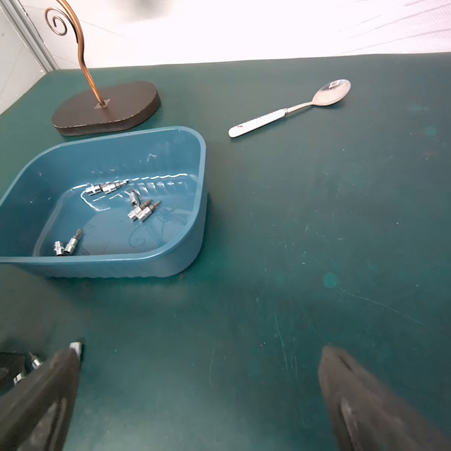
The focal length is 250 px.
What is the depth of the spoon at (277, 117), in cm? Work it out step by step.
Real size ≈ 18.2 cm
Endpoints: (236, 137), (350, 84)
Size in the image = √((350 − 236)² + (137 − 84)²) = 126 px
Depth = focal length × real size / size in the image = 250 × 18.2 / 126 = 36.1 cm
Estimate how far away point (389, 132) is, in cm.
32.3
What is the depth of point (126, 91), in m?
0.508
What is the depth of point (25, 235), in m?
0.326
